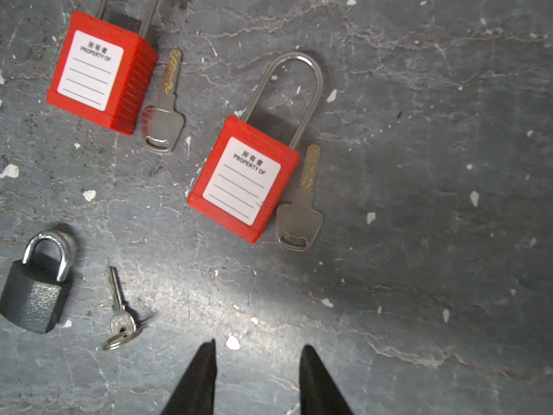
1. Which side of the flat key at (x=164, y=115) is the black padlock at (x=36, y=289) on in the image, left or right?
left
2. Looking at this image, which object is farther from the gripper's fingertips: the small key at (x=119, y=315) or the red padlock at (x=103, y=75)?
the red padlock
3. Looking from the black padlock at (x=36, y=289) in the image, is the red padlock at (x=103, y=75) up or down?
up
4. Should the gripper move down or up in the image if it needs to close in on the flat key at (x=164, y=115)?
up
